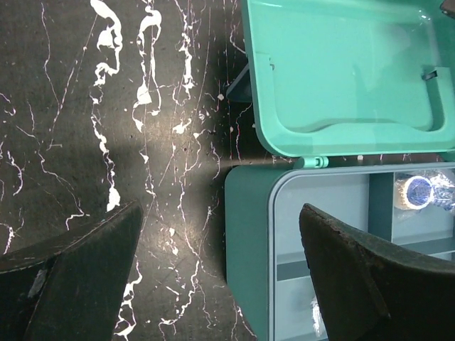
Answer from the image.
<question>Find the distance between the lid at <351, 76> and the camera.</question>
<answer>24.4 cm</answer>
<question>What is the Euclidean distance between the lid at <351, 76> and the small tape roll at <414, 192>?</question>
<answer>11.3 cm</answer>
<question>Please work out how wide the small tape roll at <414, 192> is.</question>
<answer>3.5 cm</answer>
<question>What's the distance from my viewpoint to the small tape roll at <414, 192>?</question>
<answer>23.3 cm</answer>
